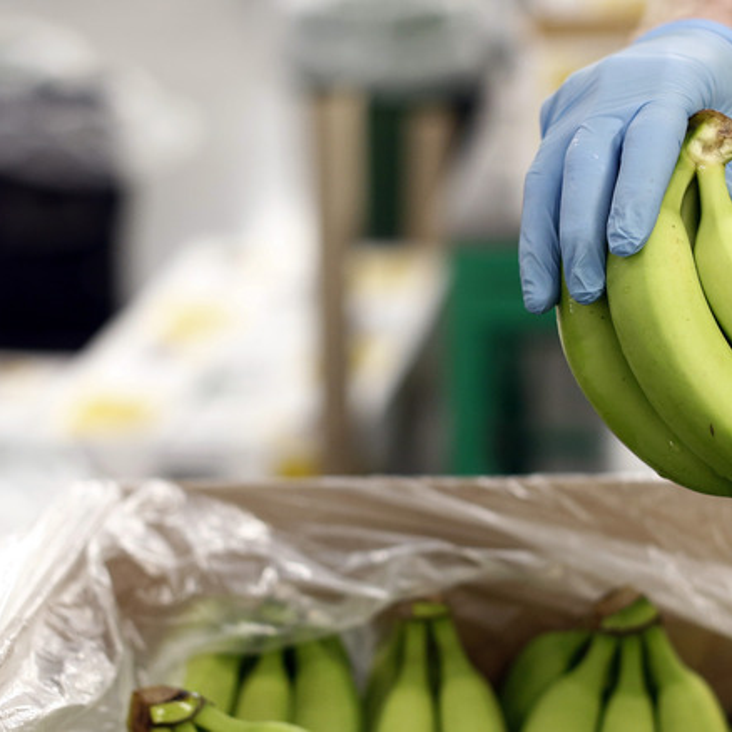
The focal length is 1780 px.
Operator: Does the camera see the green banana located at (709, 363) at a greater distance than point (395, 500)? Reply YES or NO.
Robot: NO
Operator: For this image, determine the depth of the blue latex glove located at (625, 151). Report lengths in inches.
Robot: About 31.8 inches
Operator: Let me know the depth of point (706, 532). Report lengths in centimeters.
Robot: About 94.3 centimeters
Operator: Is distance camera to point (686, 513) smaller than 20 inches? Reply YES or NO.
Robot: NO
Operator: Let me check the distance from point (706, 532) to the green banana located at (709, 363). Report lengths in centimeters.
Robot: About 21.1 centimeters
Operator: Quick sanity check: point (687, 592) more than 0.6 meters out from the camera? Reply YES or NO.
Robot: YES
